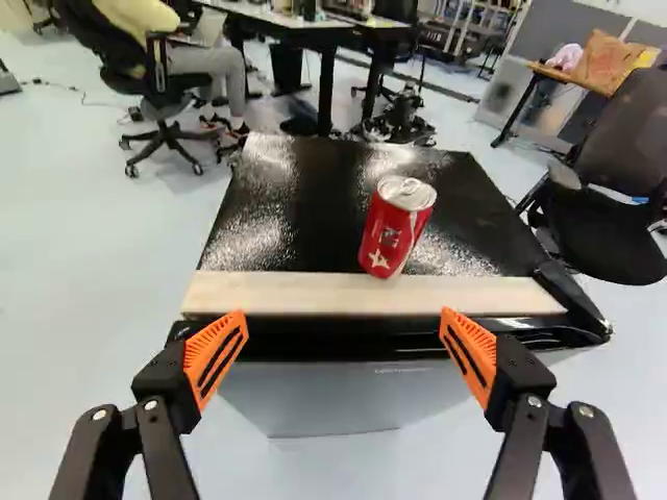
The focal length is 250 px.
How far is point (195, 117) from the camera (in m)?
2.05
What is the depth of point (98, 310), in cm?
101.0
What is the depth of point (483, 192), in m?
0.44
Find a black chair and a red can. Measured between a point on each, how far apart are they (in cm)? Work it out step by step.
Black chair: pixel (599, 235), depth ≈ 100.1 cm
Red can: pixel (395, 228), depth ≈ 23.0 cm
Offset in the image plane ≈ 100.8 cm
Depth offset = 100.1 − 23.0 = 77.1 cm
Total distance = √(offset in the image plane² + depth offset²) = √(100.8² + 77.1²) = 126.9 cm
